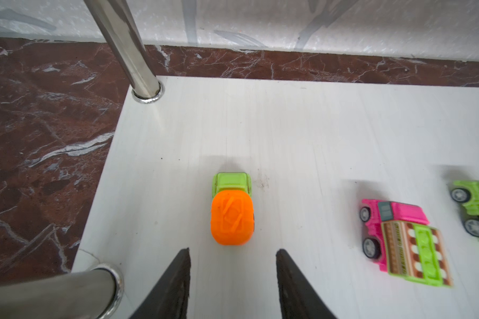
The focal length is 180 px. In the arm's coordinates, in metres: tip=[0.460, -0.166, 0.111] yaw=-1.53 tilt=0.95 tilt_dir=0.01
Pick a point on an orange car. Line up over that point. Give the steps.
Orange car: pixel (232, 221)
Where the gripper would land: (232, 261)
Error right in the image ≈ -0.001 m
Error up in the image ≈ 0.019 m
Image right, in the arm's axes = (cos(yaw), sin(yaw)) = (cos(-1.53), sin(-1.53)) = (0.041, -0.999)
Image up, in the arm's axes = (-sin(yaw), cos(yaw)) = (0.999, 0.041)
Move = error right * image right + error up * image up = -0.001 * (0.041, -0.999) + 0.019 * (0.999, 0.041) = (0.019, 0.002) m
New position = tip + move = (0.460, -0.166) + (0.019, 0.002) = (0.479, -0.164) m
Length of the move = sqrt(0.019^2 + 0.002^2) = 0.019 m
Lined up before moving (within 0.02 m)? 0.019 < 0.02, so yes
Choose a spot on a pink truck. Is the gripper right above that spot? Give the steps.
Pink truck: pixel (395, 237)
Where the gripper would land: (232, 261)
Error right in the image ≈ 0.098 m
Error up in the image ≈ 0.012 m
Image right, in the arm's axes = (cos(yaw), sin(yaw)) = (cos(-1.53), sin(-1.53)) = (0.041, -0.999)
Image up, in the arm's axes = (-sin(yaw), cos(yaw)) = (0.999, 0.041)
Move = error right * image right + error up * image up = 0.098 * (0.041, -0.999) + 0.012 * (0.999, 0.041) = (0.016, -0.097) m
New position = tip + move = (0.460, -0.166) + (0.016, -0.097) = (0.476, -0.263) m
Length of the move = sqrt(0.016^2 + (-0.097)^2) = 0.098 m
Lined up (within 0.02 m)? 0.098 >= 0.02, so no
